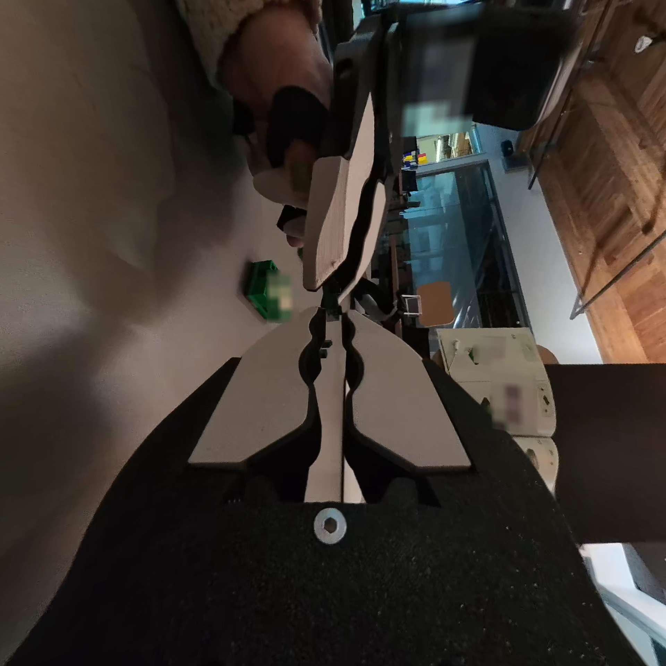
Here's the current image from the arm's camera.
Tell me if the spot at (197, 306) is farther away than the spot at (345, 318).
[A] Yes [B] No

[A]

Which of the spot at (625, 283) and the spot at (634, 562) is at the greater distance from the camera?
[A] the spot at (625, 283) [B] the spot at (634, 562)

[A]

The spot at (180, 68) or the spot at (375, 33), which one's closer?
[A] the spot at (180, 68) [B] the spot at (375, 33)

[B]

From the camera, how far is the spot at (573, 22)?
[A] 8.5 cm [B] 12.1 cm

[B]

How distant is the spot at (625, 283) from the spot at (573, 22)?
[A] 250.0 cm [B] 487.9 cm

[B]

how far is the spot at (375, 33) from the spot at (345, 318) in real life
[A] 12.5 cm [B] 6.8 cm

[A]

